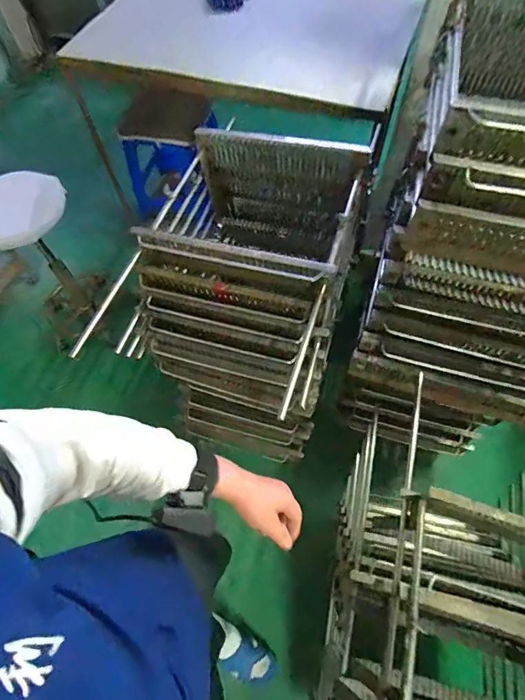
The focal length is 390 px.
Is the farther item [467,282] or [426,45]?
[426,45]

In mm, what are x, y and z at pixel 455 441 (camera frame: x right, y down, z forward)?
(591, 280, 1203)

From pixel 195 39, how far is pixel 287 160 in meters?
0.883

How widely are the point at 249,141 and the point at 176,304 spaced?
1.436 feet

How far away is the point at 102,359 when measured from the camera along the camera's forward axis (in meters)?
1.551

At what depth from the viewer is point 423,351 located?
823 millimetres

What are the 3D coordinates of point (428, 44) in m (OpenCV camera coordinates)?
(0.422, -0.775, 0.994)

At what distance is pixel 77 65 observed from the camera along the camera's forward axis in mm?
1261

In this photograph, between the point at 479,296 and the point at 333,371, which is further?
the point at 333,371

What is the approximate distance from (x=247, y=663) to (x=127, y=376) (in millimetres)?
1010

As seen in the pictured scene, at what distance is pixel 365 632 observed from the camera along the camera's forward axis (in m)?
0.784

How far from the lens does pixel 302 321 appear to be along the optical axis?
2.403ft

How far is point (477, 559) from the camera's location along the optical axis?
0.912 meters

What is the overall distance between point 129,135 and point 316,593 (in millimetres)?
1693

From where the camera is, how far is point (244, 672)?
112.5 centimetres

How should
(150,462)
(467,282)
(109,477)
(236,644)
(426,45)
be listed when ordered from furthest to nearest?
(236,644) > (426,45) > (467,282) > (150,462) > (109,477)

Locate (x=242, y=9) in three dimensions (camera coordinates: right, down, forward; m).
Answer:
(-0.065, -1.134, 1.306)

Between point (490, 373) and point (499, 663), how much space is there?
661 mm

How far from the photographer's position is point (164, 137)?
142.5 centimetres

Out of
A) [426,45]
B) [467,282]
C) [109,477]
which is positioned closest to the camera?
[109,477]

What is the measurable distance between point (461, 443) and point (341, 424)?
1.238 feet

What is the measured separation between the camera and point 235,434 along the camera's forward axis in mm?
1227
